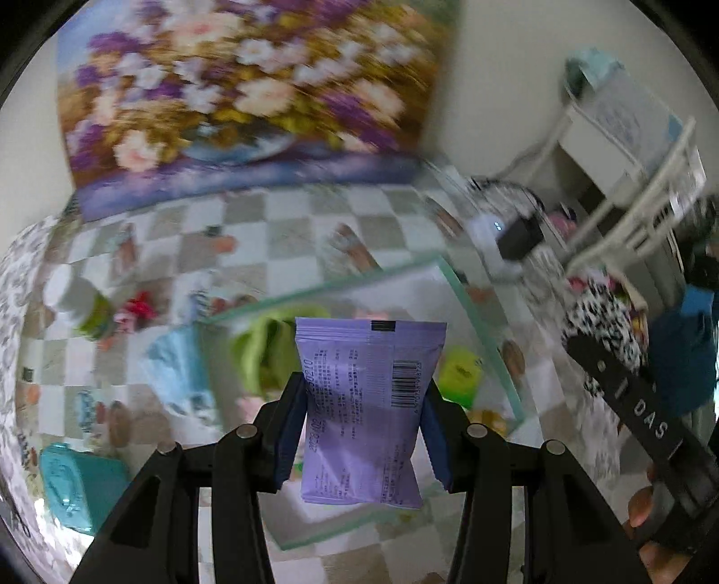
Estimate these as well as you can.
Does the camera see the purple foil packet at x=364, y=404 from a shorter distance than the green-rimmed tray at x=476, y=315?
yes
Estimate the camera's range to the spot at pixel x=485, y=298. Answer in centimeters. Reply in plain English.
From where the picture was taken, the spot at pixel x=485, y=298 is about 36.1 cm away.
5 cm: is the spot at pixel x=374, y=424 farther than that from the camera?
yes
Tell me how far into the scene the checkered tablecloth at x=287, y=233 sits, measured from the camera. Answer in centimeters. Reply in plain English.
The z-distance from the camera to the checkered tablecloth at x=287, y=233 is 34.2 cm.
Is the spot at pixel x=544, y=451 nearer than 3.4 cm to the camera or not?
no
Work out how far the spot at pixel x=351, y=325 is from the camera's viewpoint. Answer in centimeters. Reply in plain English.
The depth of the spot at pixel x=351, y=325 is 9.9 cm.
